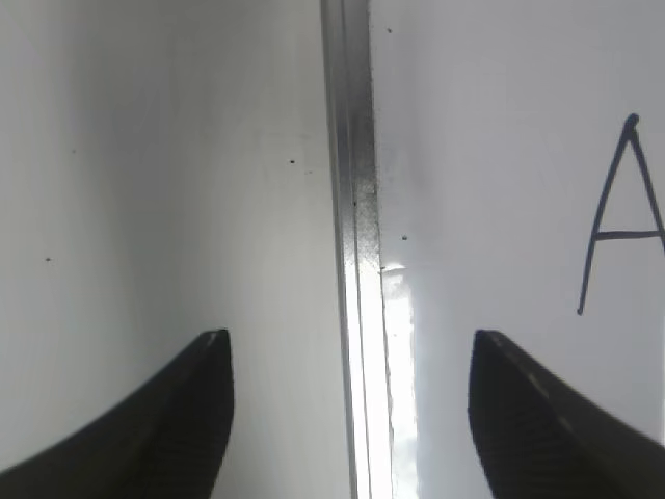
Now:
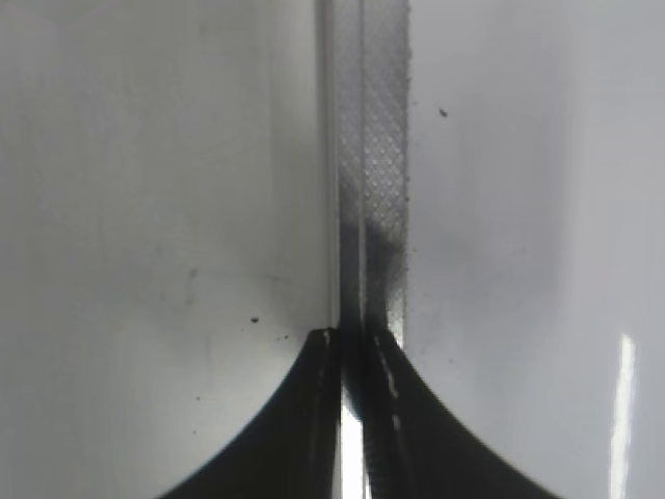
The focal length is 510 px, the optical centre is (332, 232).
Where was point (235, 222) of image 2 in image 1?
[271, 109]
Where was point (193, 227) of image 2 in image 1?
[248, 111]
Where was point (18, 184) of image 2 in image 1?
[156, 89]
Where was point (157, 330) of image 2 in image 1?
[230, 172]
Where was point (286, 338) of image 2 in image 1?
[302, 177]
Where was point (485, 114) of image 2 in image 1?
[408, 39]
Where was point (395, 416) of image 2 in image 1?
on the gripper
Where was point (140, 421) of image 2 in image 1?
[221, 227]
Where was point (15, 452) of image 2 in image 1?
[152, 245]
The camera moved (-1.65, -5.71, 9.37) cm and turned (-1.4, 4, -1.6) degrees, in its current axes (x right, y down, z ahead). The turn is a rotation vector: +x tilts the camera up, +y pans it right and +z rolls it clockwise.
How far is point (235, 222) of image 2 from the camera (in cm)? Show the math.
In image 1: (271, 109)
Lens distortion: small
With the camera's turn undone = (271, 109) rotated by (1.4, -4, 1.6) degrees = (238, 92)
Shift in y = 92 - 222 = -130 px
Pixels from centre = 92 - 232 = -140 px
Depth = (focal length * move down - pixels from centre * move ahead) / shift = (510 * (-5.71) - (-140) * 9.37) / (-130) = (-2912.1 - (-1311.8)) / (-130) = -1600.3 / (-130) = 12.3 cm
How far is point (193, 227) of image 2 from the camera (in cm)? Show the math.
In image 1: (248, 111)
Lens distortion: small
With the camera's turn undone = (248, 111) rotated by (1.4, -4, 1.6) degrees = (214, 93)
Shift in y = 93 - 227 = -134 px
Pixels from centre = 93 - 232 = -139 px
Depth = (focal length * move down - pixels from centre * move ahead) / shift = (510 * (-5.71) - (-139) * 9.37) / (-134) = (-2912.1 - (-1302.43)) / (-134) = -1609.67 / (-134) = 12.0 cm
